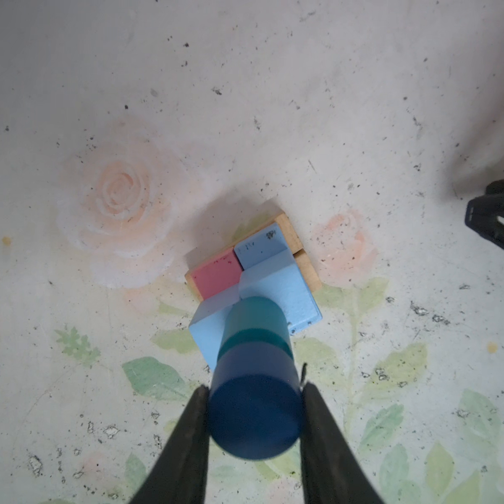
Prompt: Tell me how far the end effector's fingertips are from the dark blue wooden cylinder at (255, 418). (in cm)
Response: 1.1 cm from the fingertips.

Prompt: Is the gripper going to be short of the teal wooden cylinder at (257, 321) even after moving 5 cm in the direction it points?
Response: No

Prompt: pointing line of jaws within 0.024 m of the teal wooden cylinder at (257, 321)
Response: Yes

